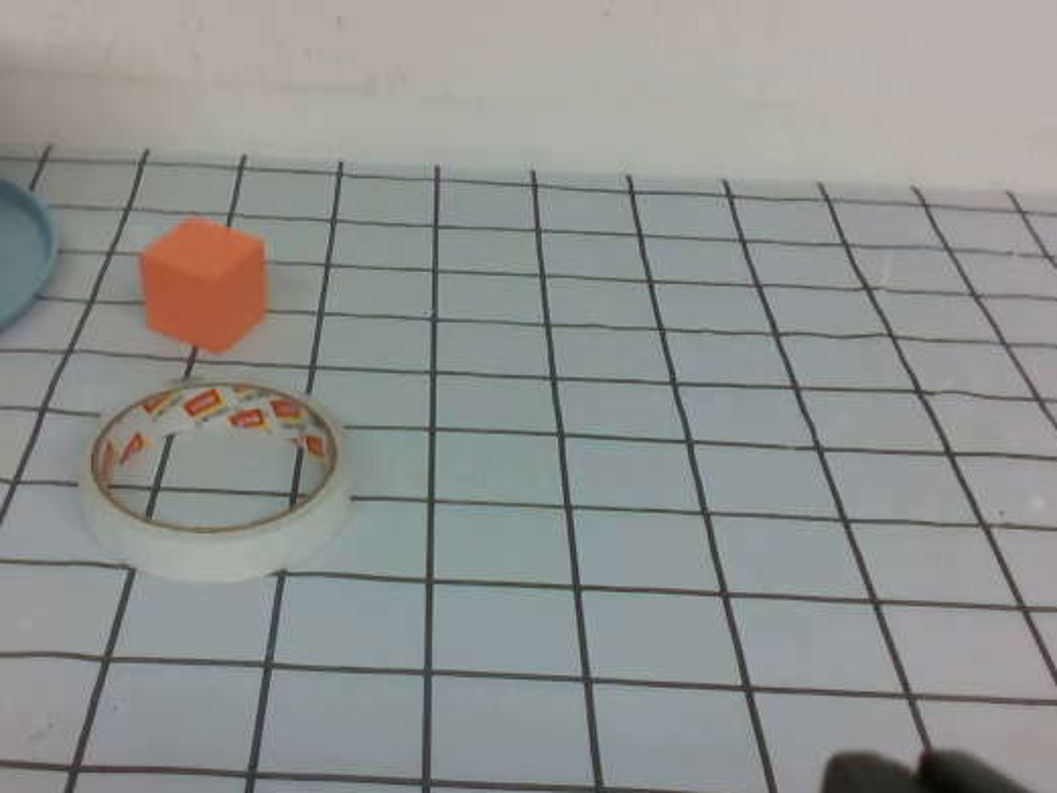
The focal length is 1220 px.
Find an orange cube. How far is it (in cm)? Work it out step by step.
Pixel: (203, 272)
Opposite edges: (202, 220), (202, 347)
Apparent size = 347 - 220 = 127 px
True size: about 5.3 cm
Depth = focal length * true size / apparent size = 1220 * 5.3 / 127 = 50.9 cm
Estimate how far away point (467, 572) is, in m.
0.41
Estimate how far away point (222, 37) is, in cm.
60.0
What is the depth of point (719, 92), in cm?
62.0
